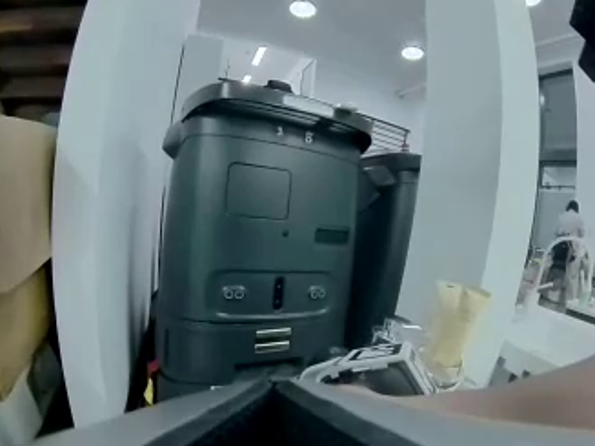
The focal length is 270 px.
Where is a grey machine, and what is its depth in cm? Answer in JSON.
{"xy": [266, 244], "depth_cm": 65.6}
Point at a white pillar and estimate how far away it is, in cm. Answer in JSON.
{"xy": [102, 153], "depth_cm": 45.3}
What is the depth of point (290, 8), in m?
4.015
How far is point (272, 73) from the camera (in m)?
5.414
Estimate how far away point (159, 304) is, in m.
0.705
